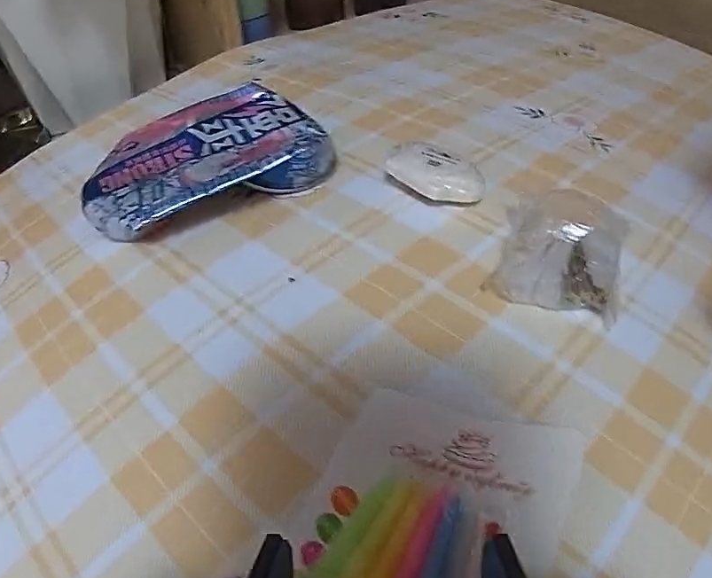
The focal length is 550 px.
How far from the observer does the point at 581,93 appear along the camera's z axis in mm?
354

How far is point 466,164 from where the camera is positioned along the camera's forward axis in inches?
9.79

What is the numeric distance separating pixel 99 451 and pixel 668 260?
0.241 m

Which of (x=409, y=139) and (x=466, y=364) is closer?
(x=466, y=364)

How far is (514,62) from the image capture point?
39.9 centimetres

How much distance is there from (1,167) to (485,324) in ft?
1.434

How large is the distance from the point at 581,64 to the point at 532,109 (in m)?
0.131

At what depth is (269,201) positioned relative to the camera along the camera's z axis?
0.847 feet

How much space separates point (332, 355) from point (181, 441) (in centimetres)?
5.9

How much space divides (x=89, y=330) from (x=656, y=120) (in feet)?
1.195

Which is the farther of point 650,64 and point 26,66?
point 650,64

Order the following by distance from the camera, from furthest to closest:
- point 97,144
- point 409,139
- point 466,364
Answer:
point 97,144, point 409,139, point 466,364

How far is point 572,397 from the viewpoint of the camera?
0.166 metres

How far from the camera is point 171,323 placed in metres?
0.203

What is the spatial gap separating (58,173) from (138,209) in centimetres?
13.9

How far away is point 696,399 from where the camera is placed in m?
0.162

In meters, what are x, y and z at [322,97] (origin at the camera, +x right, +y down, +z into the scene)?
(-0.023, -0.129, 0.350)

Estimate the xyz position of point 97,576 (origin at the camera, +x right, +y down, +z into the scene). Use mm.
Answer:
(-78, 79, 130)

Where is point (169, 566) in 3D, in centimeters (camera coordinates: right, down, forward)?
(-5.4, 7.5, 13.2)

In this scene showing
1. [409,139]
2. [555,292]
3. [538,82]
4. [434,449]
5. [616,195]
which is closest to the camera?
[434,449]

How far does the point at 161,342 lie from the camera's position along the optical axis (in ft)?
0.642

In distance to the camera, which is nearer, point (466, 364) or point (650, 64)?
point (466, 364)

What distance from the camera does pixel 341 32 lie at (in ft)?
1.546
